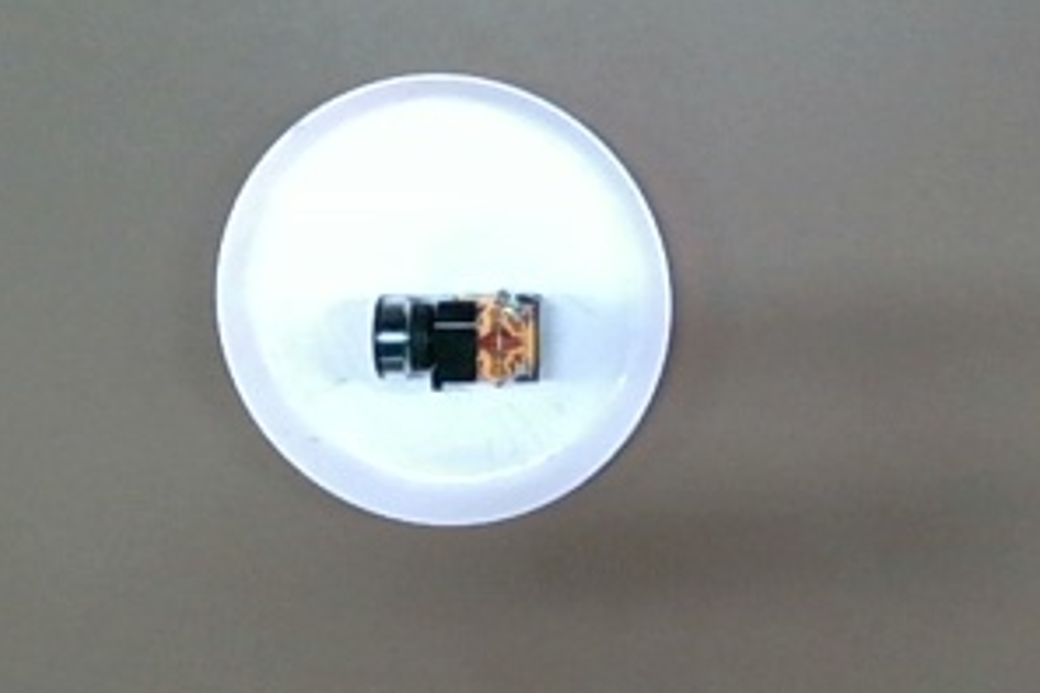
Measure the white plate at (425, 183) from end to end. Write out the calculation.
Actual size ≈ 18.5 cm
Edge pixels: (218, 299), (670, 299)
Apparent size = 670 − 218 = 452 px
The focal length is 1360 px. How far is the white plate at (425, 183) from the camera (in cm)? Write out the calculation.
Distance from the camera = focal length × actual size / apparent size = 1360 × 18.5 / 452 = 55.7 cm
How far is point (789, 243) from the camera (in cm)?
55.7
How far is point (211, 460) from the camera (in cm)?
58.5
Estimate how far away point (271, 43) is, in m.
0.548
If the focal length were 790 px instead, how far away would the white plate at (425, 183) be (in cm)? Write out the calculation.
Distance from the camera = focal length × actual size / apparent size = 790 × 18.5 / 452 = 32.3 cm
